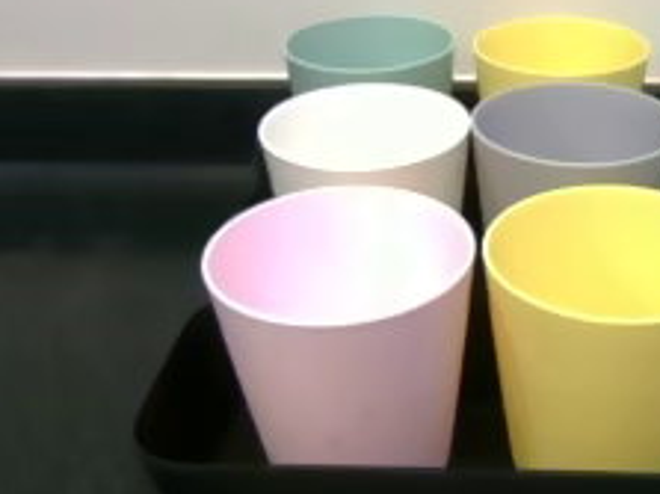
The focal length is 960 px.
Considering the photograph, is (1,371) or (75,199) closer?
(1,371)

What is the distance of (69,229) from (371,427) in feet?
0.910

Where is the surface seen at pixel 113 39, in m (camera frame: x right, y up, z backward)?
(-0.117, 0.115, -0.571)

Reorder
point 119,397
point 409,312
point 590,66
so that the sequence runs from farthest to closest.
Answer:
point 590,66
point 119,397
point 409,312

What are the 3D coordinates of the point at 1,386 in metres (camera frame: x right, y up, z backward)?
(-0.124, -0.055, -0.393)

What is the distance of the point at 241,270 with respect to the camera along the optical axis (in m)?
0.288

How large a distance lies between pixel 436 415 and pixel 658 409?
0.216ft

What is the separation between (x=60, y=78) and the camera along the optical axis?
1.862ft

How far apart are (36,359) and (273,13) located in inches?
9.36

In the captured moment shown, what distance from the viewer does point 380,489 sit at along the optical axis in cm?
27.1

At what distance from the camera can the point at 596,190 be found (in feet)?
0.978

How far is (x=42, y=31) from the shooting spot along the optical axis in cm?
57.7

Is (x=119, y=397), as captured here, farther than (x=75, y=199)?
No

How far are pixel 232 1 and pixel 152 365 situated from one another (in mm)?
236

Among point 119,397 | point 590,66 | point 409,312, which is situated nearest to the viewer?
point 409,312

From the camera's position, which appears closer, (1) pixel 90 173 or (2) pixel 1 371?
(2) pixel 1 371

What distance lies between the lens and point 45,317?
0.435 metres

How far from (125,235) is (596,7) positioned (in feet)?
0.894

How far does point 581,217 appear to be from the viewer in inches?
11.88

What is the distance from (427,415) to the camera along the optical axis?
0.915 feet

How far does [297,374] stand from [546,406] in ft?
0.234

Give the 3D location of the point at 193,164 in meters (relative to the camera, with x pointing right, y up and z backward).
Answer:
(-0.073, 0.046, -0.564)

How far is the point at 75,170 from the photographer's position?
567 mm
